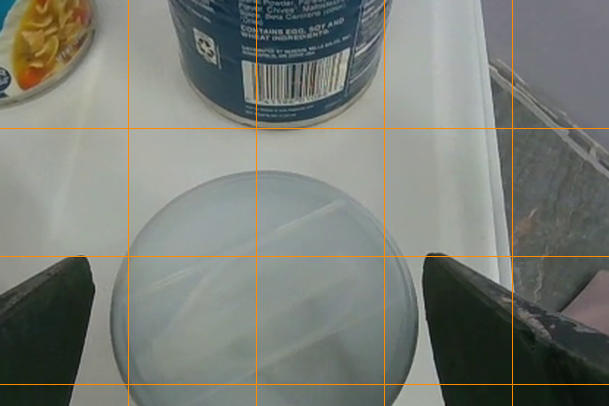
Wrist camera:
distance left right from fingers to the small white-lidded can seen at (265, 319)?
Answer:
Right: 0.3 cm
